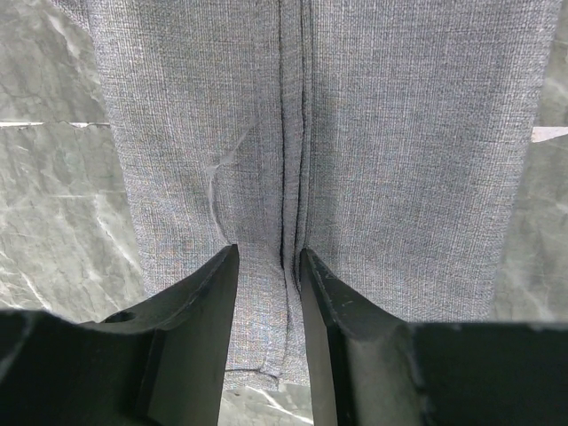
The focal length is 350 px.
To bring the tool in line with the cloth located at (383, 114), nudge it right.
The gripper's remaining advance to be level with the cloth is 3.4 centimeters.
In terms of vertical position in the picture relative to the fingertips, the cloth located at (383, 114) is further up.
